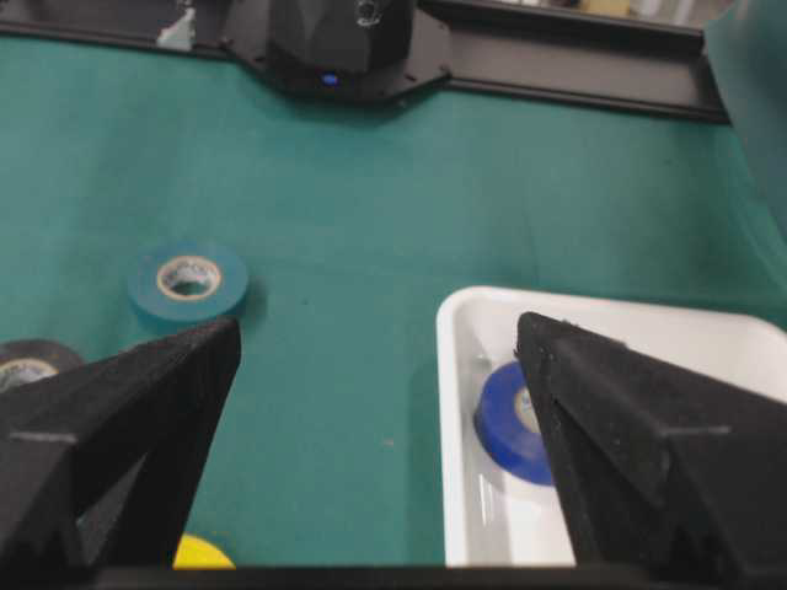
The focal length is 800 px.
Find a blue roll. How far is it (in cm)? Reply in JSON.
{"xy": [504, 424], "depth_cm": 41.9}
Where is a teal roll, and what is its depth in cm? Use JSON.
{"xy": [188, 278], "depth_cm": 48.5}
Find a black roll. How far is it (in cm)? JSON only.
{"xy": [25, 364], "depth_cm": 41.7}
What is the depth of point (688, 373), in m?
0.112
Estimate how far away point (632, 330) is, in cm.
47.2
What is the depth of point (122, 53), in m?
0.669
